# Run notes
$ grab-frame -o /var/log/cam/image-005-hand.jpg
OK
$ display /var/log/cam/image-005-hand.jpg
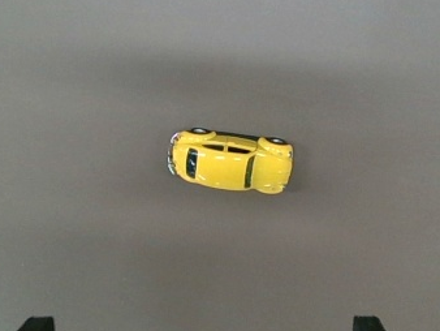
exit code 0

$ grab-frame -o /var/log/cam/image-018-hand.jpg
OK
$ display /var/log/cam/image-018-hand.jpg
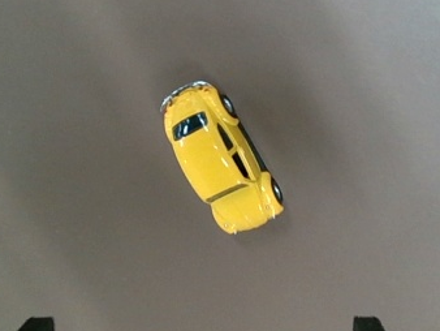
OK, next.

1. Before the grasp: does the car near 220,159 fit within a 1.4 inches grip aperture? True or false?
False.
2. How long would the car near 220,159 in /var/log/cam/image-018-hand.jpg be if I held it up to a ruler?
I'd put the car near 220,159 in /var/log/cam/image-018-hand.jpg at 4.2 inches.
